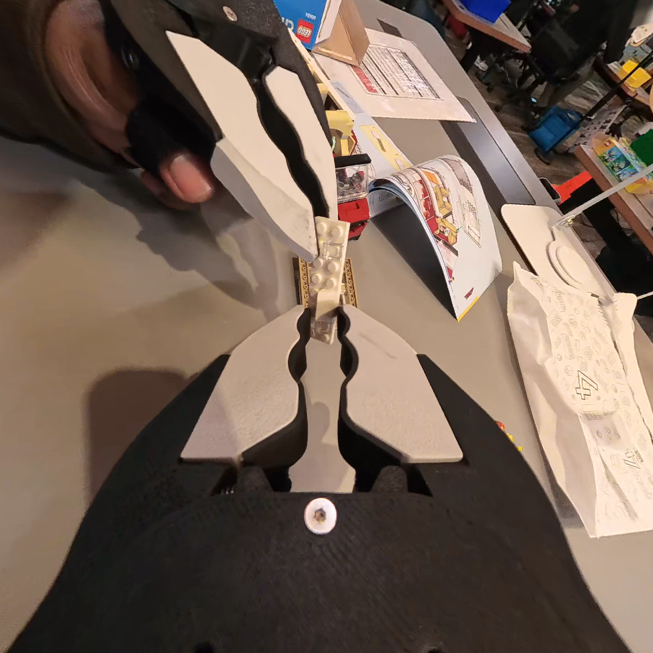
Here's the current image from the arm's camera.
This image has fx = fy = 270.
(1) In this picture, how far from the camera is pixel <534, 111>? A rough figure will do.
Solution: Approximately 319 cm.
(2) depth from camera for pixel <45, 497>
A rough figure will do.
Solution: 13 cm, roughly.
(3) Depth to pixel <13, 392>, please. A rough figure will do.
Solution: It's about 14 cm away.
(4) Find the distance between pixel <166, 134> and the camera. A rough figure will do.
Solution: About 11 cm.
